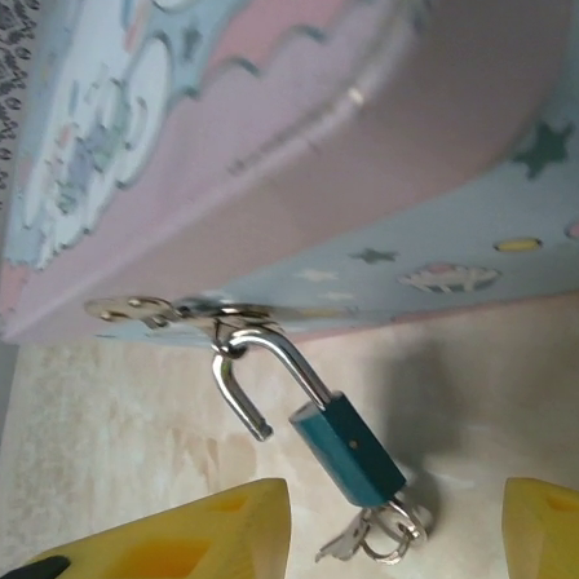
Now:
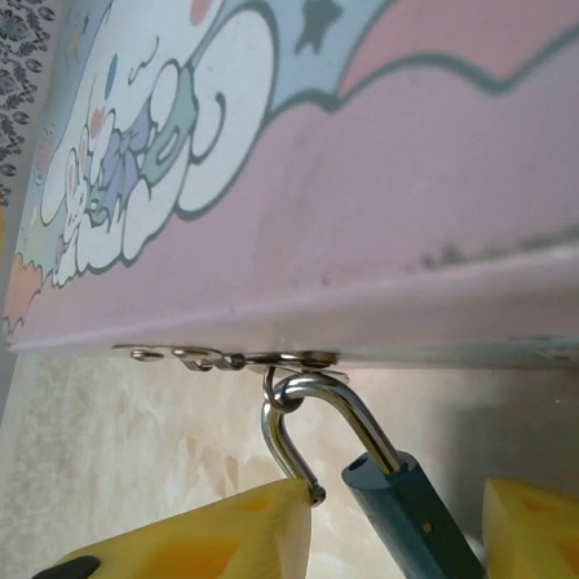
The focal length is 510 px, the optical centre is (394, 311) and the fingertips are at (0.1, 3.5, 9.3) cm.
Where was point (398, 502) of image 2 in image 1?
[328, 424]
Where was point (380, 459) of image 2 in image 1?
[314, 396]
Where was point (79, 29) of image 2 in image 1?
[48, 63]
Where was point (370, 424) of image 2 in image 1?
[304, 366]
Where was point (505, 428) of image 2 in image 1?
[427, 371]
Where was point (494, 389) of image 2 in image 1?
[417, 341]
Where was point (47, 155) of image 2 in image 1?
[26, 172]
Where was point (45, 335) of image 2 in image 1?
[31, 311]
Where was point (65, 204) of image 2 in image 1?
[42, 206]
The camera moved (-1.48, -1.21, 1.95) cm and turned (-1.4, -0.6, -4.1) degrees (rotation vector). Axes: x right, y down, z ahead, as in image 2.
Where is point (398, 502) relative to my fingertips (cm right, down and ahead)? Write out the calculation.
In image 1: (328, 424)
Lens distortion: small
With the camera's turn undone = (328, 424) rotated by (1.4, 0.6, 4.1) degrees = (326, 406)
Shift in y = 406 - 502 = -96 px
Pixels from centre = 406 - 311 = 95 px
Depth = (focal length × move down - pixels from centre × move ahead) / shift = (510 × (-1.21) - 95 × 1.95) / (-96) = (-617.1 - 185.25) / (-96) = -802.35 / (-96) = 8.4 cm
Right of the camera = (x - centre x) × depth / focal length = (398 - 394) × 8.4 / 510 = 0.1 cm
Down from the camera = (y - centre y) × depth / focal length = (502 - 311) × 8.4 / 510 = 3.1 cm
From the fingertips = (right, down, depth) - fingertips = (0.1, 3.1, 8.4) - (0.1, 3.5, 9.3) = (0.0, -0.4, -0.9) cm
Between the fingers? yes
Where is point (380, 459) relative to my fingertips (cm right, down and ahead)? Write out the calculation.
In image 1: (314, 396)
Lens distortion: small
With the camera's turn undone = (314, 396) rotated by (1.4, 0.6, 4.1) degrees = (314, 377)
Shift in y = 377 - 459 = -82 px
Pixels from centre = 377 - 311 = 66 px
Depth = (focal length × move down - pixels from centre × move ahead) / shift = (510 × (-1.21) - 66 × 1.95) / (-82) = (-617.1 - 128.7) / (-82) = -745.8 / (-82) = 9.1 cm
Right of the camera = (x - centre x) × depth / focal length = (380 - 394) × 9.1 / 510 = -0.2 cm
Down from the camera = (y - centre y) × depth / focal length = (459 - 311) × 9.1 / 510 = 2.6 cm
From the fingertips = (right, down, depth) - fingertips = (-0.2, 2.6, 9.1) - (0.1, 3.5, 9.3) = (-0.3, -0.9, -0.2) cm
Between the fingers? yes
